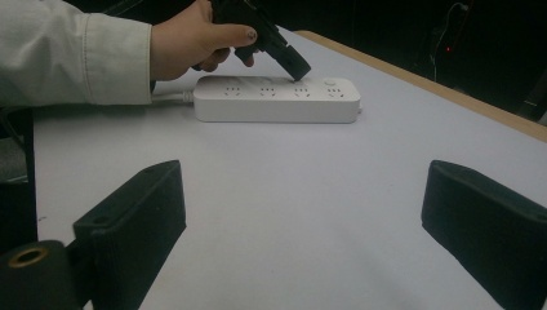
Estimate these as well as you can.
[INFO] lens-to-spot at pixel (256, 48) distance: 13.1 inches
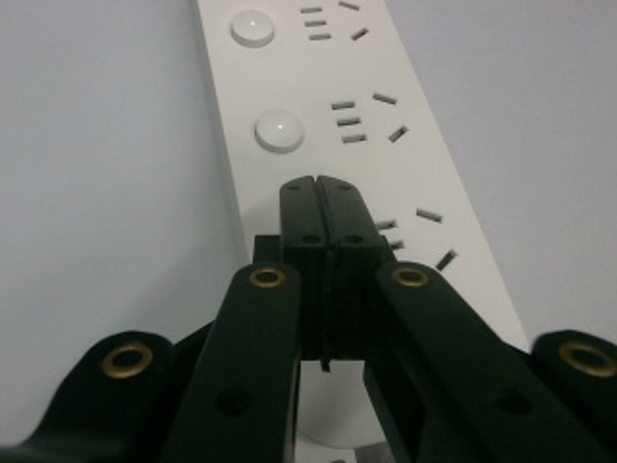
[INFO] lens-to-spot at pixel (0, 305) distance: 5.0 inches
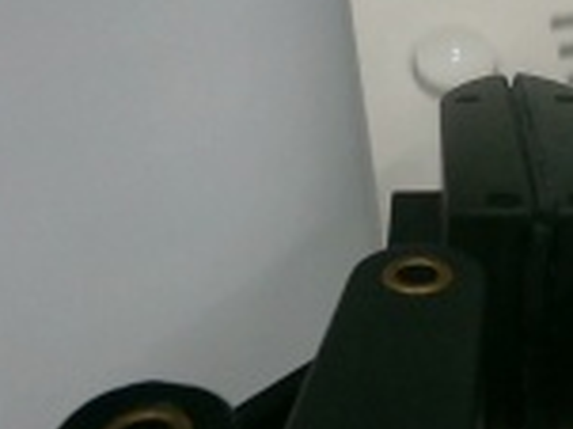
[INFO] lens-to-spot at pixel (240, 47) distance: 7.4 inches
